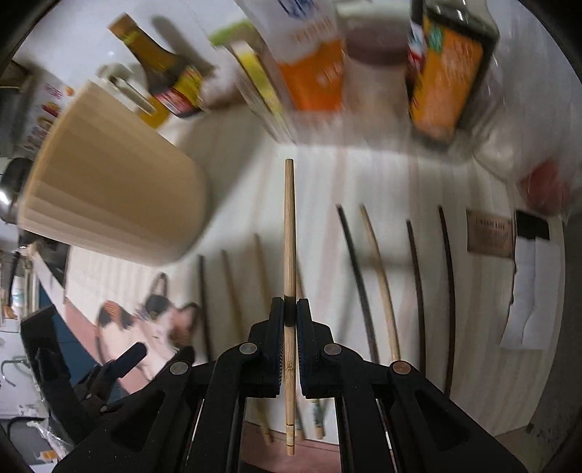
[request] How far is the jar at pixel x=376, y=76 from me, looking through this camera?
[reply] 13.3 cm
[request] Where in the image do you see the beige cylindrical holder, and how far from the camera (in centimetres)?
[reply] x=109, y=175, 12.3 cm
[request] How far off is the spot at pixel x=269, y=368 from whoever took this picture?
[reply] 7.1 cm
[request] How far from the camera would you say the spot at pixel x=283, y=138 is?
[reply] 23.9 cm
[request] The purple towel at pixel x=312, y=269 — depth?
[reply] I don't see any purple towel in this image.
